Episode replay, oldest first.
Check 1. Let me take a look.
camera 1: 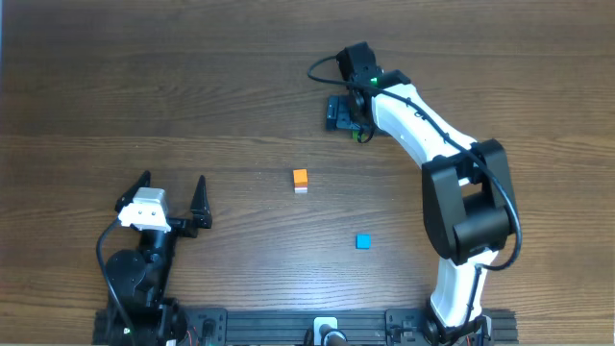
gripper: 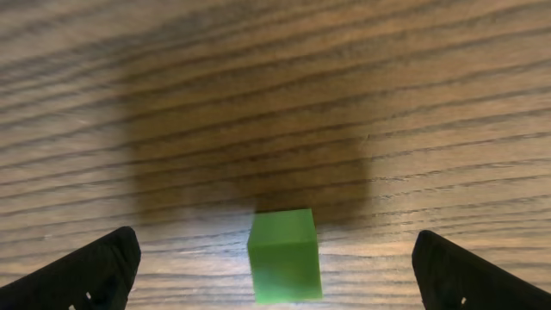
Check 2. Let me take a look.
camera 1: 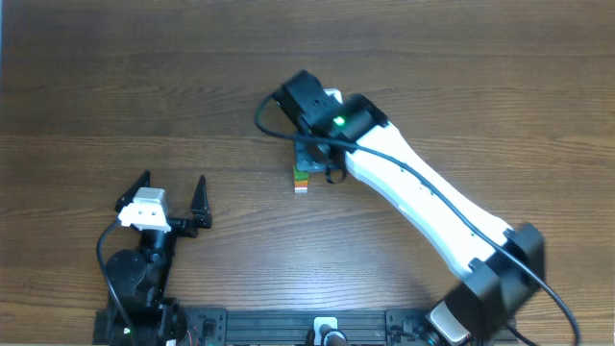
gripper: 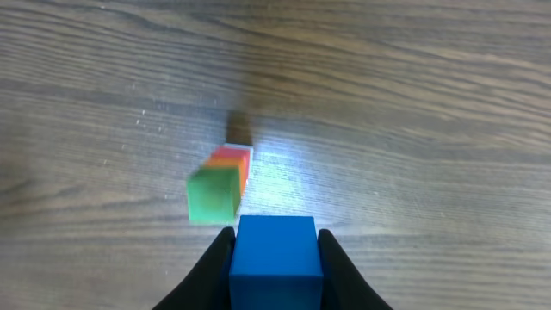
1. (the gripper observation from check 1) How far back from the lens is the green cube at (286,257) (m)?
0.105 meters from the camera.
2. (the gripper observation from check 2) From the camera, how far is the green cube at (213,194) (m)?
Depth: 0.155 meters.
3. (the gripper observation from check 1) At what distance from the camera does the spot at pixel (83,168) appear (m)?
0.133 meters.
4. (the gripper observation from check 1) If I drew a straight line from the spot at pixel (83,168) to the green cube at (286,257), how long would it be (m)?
Somewhere around 0.104 meters.
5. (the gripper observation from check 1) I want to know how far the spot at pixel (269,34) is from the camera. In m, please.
Around 0.117 meters.
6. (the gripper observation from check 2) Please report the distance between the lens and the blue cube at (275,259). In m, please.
The blue cube at (275,259) sits about 0.085 meters away.
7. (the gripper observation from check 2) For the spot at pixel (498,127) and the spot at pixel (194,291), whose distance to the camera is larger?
The spot at pixel (498,127) is the farther one.
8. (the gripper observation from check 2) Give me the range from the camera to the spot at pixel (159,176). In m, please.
It's about 0.262 meters away.
